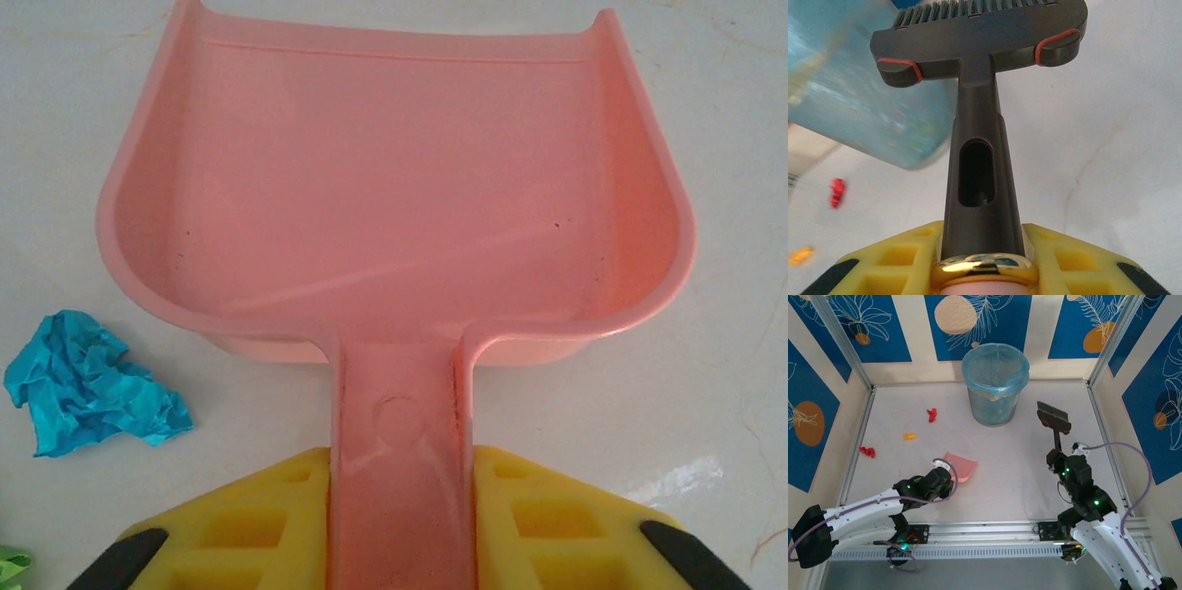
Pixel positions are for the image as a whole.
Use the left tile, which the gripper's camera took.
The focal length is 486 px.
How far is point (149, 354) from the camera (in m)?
0.15
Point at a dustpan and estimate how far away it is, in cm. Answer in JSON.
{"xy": [394, 209], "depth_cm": 14.6}
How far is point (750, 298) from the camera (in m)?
0.17
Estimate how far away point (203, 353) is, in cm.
15.1
